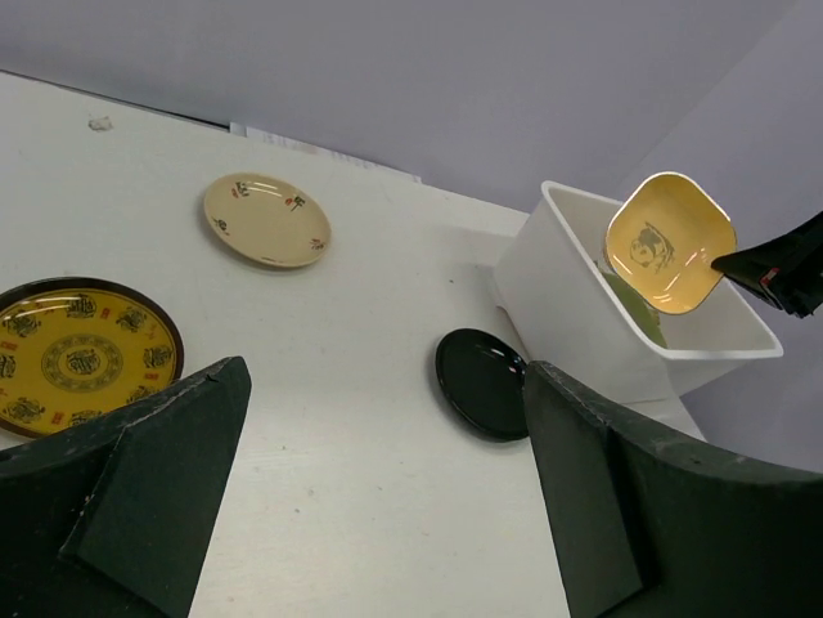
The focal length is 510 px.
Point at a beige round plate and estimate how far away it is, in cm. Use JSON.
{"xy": [261, 215], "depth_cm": 60.0}
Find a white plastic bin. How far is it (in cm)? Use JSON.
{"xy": [572, 325], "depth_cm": 59.6}
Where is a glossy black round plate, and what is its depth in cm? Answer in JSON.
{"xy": [481, 374], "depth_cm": 60.6}
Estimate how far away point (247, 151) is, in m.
0.673
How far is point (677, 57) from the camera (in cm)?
80.0
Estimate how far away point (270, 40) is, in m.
0.638
